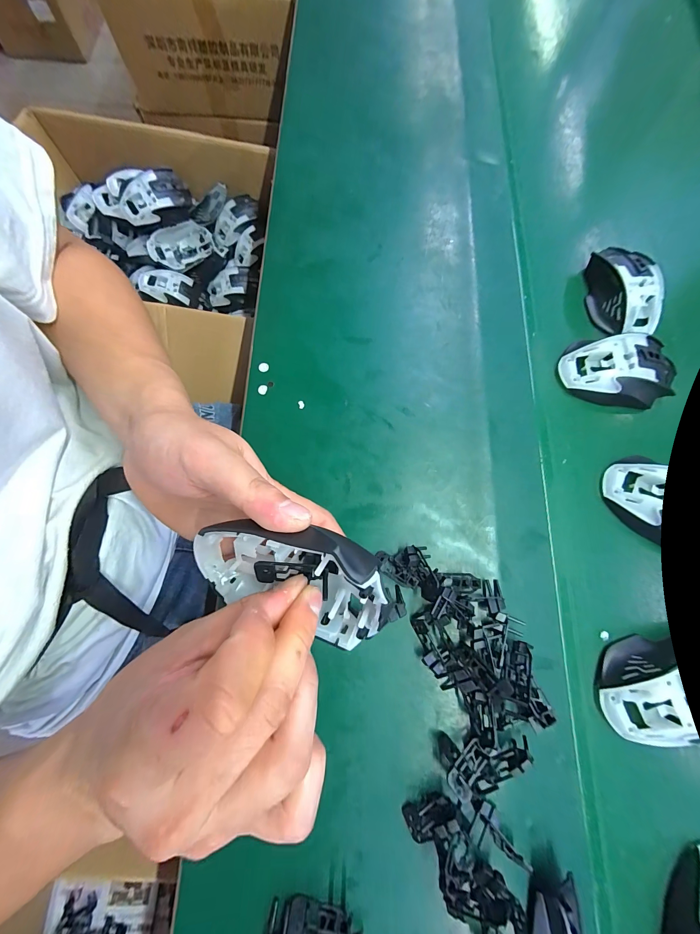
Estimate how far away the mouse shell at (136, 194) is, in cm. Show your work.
Edge pixels: (92, 198), (193, 198)
Physical size: about 17.5 cm
Size in pixels = 193 - 92 = 101 px
Focal length: about 320 px
Depth = focal length * physical size / size in pixels = 320 * 17.5 / 101 = 55.4 cm
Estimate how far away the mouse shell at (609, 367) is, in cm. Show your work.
Edge pixels: (557, 362), (675, 376)
Physical size: about 12.1 cm
Size in pixels = sqrt((675 - 557)^2 + (376 - 362)^2) = 119 px
Depth = focal length * physical size / size in pixels = 320 * 12.1 / 119 = 32.5 cm
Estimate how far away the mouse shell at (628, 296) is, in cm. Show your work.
Edge pixels: (615, 247), (615, 335)
Physical size: about 9.7 cm
Size in pixels = 335 - 247 = 88 px
Depth = focal length * physical size / size in pixels = 320 * 9.7 / 88 = 35.3 cm
